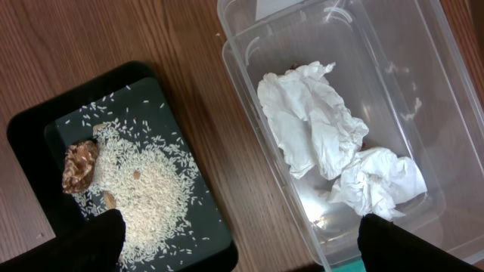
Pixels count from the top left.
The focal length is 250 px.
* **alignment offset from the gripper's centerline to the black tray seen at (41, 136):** 0.259 m to the left; 0.064 m down
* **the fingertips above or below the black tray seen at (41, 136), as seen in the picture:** below
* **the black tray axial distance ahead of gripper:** 0.209 m
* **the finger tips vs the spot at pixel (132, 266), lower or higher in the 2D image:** higher
